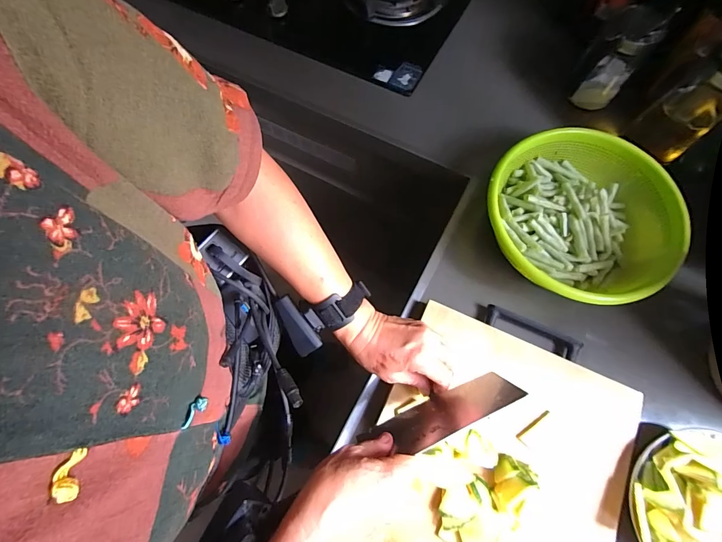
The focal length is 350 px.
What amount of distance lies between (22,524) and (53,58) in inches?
7.43

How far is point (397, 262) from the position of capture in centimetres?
99.8

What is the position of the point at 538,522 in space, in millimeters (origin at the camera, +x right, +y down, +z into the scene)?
(192, 272, 380)

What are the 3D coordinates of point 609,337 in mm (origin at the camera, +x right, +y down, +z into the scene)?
(336, 89, 474)

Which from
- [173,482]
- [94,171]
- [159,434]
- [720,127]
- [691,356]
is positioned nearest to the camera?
[94,171]

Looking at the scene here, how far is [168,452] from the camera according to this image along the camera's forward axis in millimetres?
214

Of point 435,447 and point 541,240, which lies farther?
point 541,240

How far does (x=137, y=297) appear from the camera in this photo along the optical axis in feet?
0.594

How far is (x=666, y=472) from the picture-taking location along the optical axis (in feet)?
1.241

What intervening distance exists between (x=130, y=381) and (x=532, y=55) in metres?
0.795

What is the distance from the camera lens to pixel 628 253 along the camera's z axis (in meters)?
0.475

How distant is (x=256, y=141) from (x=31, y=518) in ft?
0.819

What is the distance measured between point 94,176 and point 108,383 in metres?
0.104

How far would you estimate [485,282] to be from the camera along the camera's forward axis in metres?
0.509

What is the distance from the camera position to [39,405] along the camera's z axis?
0.144m

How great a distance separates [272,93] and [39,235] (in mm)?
560

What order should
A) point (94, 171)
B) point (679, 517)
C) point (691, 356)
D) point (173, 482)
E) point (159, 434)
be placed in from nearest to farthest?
point (94, 171)
point (159, 434)
point (173, 482)
point (679, 517)
point (691, 356)

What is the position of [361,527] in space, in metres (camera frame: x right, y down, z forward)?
(0.001, 0.276, 0.379)

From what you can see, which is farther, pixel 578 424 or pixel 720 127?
pixel 720 127

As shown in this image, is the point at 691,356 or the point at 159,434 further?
the point at 691,356

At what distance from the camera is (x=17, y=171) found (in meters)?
0.134

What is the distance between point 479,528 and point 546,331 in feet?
0.800

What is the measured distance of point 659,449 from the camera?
1.304 ft
